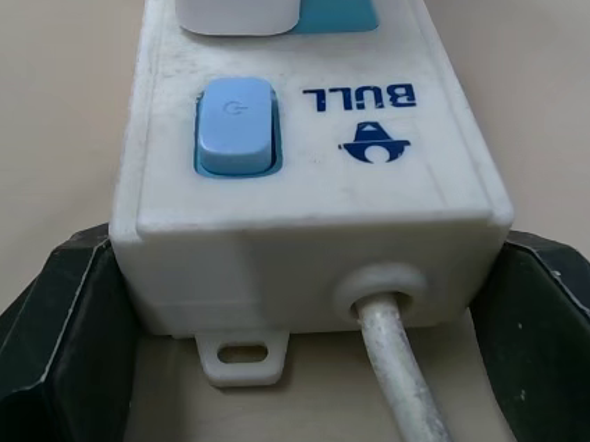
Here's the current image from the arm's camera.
What's the camera's distance to the point at (198, 298)? In centimeters, please. Use a full sentence.

The depth of the point at (198, 298) is 8.1 cm.

What's the camera's distance to the point at (354, 324)? In centimeters, please. Use a full sentence.

The depth of the point at (354, 324) is 8.9 cm.

What's the camera's distance to the point at (21, 312)? In centimeters, please. Use a full sentence.

The depth of the point at (21, 312) is 6.5 cm.

What's the camera's distance to the point at (125, 142)? In centimeters, please. Use a full sentence.

The depth of the point at (125, 142) is 8.3 cm.

